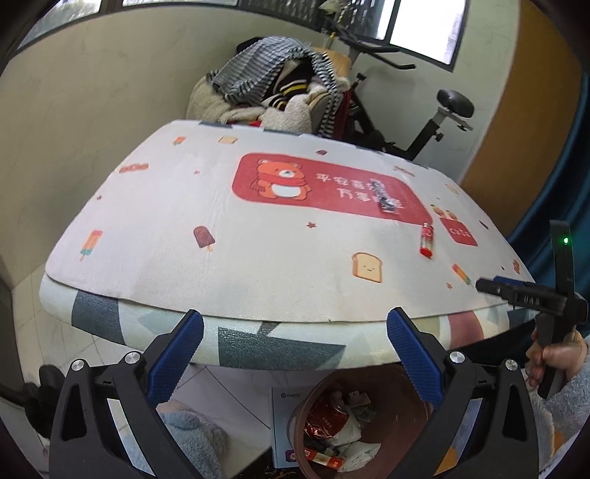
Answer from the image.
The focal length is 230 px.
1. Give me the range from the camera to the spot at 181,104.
32.9in.
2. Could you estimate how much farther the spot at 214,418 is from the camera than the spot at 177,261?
9.4in.
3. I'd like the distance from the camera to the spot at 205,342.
7.1in.
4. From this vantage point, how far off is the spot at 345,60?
32.4in.
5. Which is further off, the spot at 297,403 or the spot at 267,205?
The spot at 297,403.
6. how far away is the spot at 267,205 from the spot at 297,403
19.7in.
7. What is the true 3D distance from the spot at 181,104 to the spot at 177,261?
39.7in.
